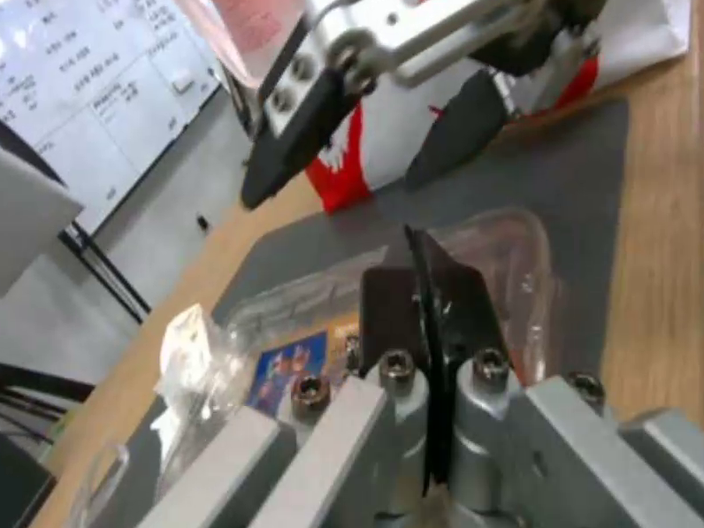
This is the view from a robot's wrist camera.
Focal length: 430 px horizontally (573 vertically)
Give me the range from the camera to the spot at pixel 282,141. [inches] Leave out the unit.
5.2
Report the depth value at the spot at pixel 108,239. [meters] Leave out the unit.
2.640
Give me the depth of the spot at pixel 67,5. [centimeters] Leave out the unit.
236.6
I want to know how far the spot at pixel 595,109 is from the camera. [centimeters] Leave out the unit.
23.6
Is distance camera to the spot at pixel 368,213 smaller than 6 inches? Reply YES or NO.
NO.
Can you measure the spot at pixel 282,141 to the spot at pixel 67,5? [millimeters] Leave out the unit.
2881
